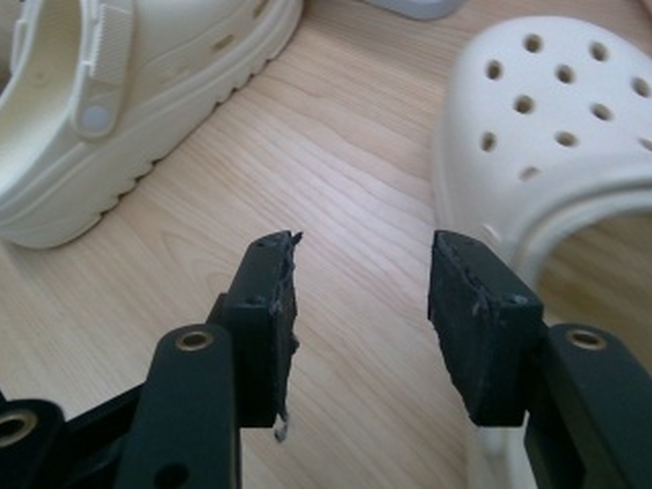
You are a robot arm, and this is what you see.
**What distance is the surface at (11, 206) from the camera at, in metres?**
That's 0.246 metres.

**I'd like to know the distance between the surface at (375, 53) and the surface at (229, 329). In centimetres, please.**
Around 25.6 centimetres.

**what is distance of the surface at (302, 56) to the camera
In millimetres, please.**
Roughly 303 millimetres from the viewpoint.

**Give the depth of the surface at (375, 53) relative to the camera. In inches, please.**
Its depth is about 11.2 inches.

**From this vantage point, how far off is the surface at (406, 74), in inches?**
About 10.7 inches from the camera.

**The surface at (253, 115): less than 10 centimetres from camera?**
No.

